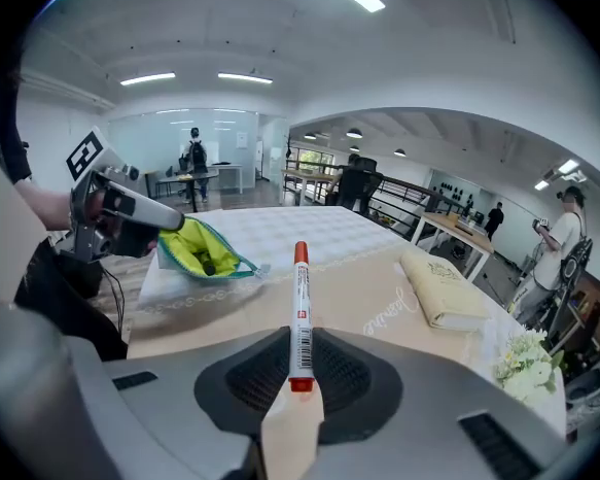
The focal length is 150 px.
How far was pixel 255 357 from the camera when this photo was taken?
0.208 feet

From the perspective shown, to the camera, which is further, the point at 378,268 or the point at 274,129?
the point at 274,129

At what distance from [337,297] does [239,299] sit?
170 millimetres

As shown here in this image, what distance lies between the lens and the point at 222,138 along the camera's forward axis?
3819 millimetres

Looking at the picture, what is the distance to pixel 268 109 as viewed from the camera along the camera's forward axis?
3.899 meters

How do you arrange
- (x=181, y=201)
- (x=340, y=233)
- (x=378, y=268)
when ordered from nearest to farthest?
(x=378, y=268), (x=340, y=233), (x=181, y=201)

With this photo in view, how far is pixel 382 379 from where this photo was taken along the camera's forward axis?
0.139ft

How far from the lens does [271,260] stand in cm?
33.9

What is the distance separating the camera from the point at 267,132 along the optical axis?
14.987 ft

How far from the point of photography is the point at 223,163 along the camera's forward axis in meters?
4.047

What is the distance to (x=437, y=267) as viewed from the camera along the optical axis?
1.009ft

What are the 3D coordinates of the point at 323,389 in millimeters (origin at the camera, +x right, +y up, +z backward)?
(15, -94, -72)

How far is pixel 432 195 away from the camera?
1.753 m

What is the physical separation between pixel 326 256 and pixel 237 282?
0.216 m

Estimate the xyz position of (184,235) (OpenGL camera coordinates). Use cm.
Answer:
(-15.8, 0.9, -18.5)

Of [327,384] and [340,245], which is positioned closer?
[327,384]

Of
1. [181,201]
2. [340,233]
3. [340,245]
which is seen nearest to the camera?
[340,245]

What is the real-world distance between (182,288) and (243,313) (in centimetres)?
12.8

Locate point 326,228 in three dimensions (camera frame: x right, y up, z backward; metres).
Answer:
(0.095, 0.043, -0.549)

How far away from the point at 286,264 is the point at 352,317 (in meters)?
0.173

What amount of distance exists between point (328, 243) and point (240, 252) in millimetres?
243

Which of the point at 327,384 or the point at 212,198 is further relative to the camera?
the point at 212,198

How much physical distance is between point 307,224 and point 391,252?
30.1cm
